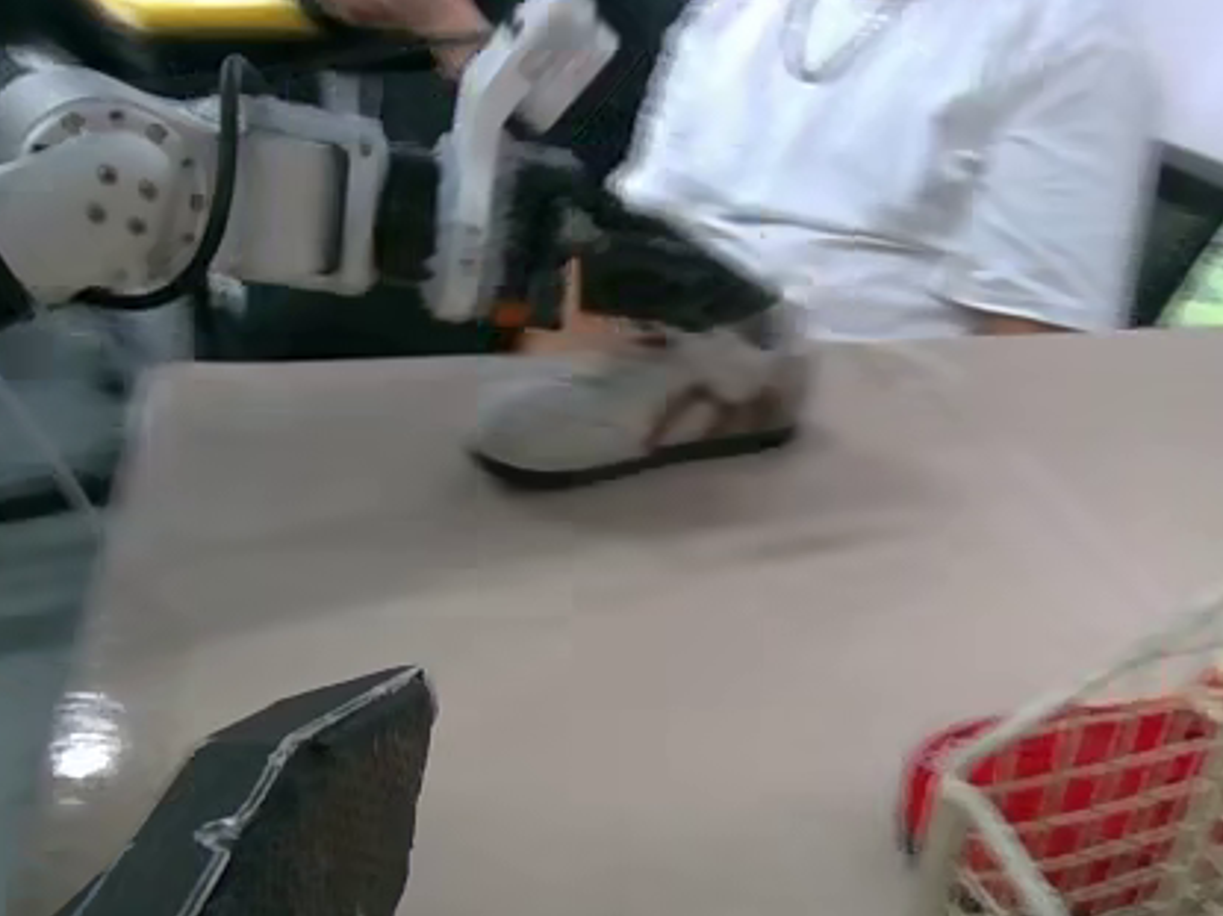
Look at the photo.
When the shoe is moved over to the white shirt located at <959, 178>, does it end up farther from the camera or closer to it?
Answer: farther
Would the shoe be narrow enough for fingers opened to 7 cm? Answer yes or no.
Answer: yes
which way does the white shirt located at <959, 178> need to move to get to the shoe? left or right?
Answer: left
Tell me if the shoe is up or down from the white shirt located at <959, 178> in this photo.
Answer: down
